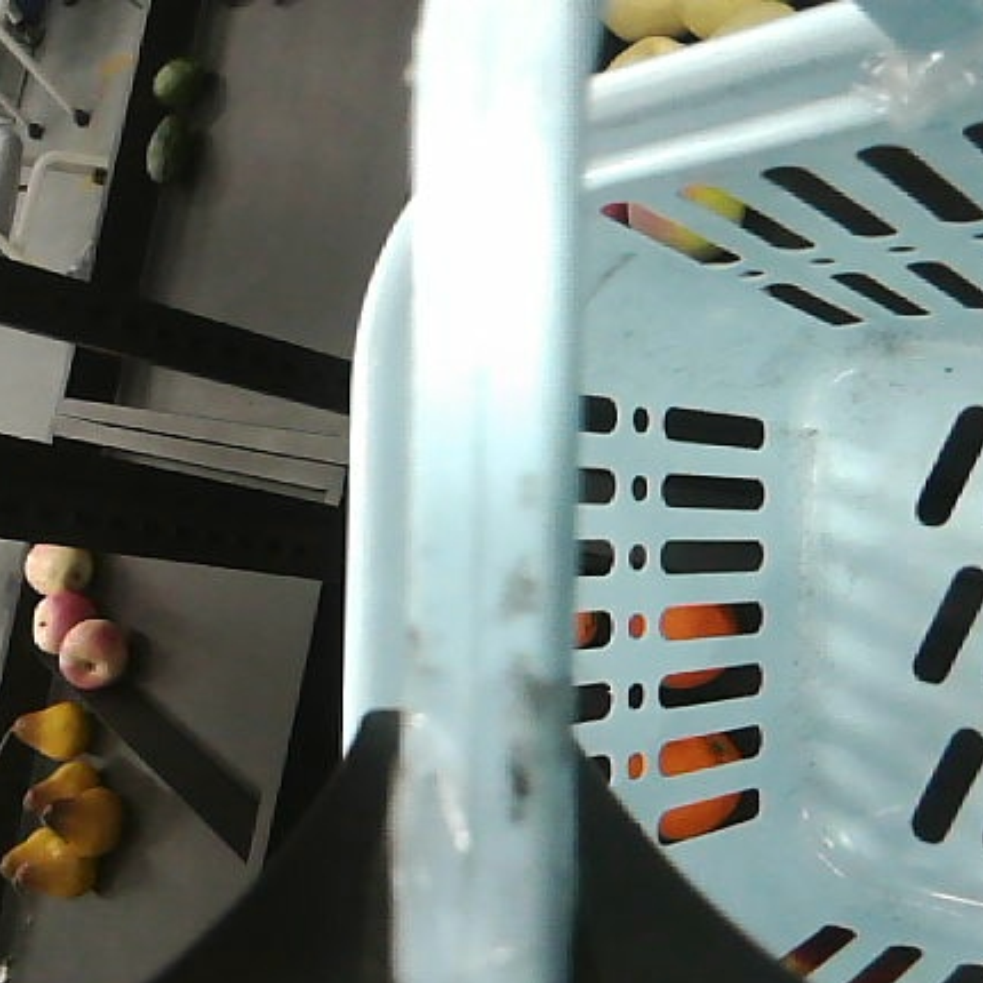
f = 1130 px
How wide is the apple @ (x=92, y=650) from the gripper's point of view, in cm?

7.6 cm

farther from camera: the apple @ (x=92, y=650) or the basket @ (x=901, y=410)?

the apple

